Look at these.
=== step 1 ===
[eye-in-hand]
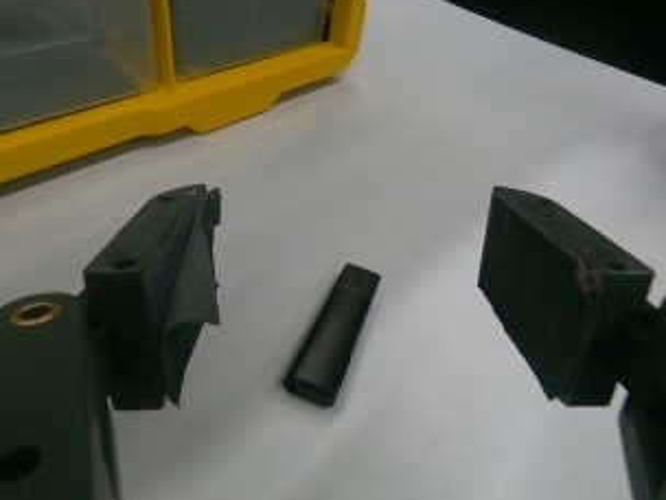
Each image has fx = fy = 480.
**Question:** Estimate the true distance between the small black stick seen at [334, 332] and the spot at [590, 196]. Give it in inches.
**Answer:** I get 7 inches.

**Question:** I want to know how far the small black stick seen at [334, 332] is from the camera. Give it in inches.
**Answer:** I'd say 7 inches.

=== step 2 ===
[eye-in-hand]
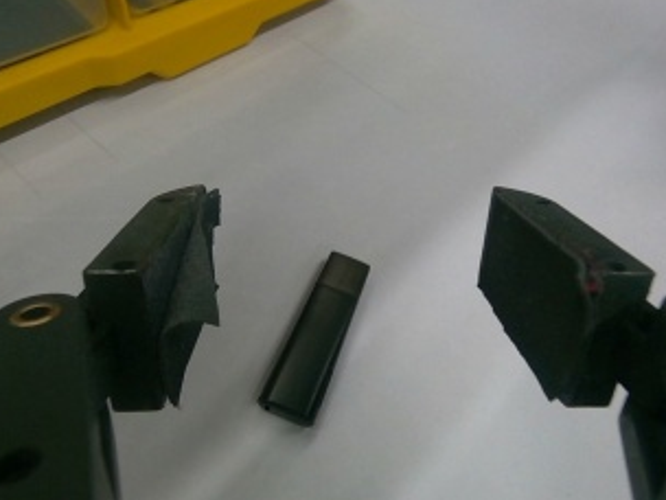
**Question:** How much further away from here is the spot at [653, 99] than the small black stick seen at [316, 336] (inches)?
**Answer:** Around 5 inches, I think.

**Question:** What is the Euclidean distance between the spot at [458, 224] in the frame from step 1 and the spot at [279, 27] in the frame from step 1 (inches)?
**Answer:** ~6 inches

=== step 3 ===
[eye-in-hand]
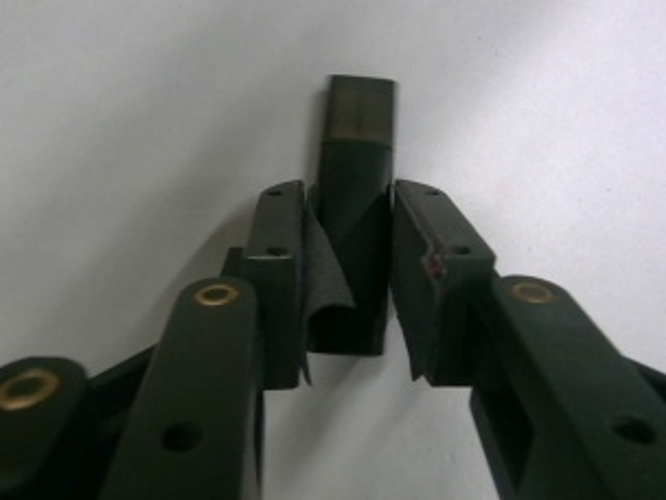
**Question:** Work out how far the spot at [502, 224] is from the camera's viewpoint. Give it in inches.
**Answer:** About 4 inches.

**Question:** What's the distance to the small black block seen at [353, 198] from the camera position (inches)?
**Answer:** 4 inches from the camera.

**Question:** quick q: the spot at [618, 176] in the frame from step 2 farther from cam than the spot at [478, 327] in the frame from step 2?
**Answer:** Yes.

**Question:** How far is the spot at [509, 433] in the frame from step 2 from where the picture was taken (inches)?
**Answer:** I'd estimate 6 inches.

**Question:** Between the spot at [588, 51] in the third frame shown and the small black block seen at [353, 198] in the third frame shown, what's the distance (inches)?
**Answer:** It's about 3 inches.

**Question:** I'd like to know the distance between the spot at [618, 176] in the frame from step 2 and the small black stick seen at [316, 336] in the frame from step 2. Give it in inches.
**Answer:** 7 inches or so.

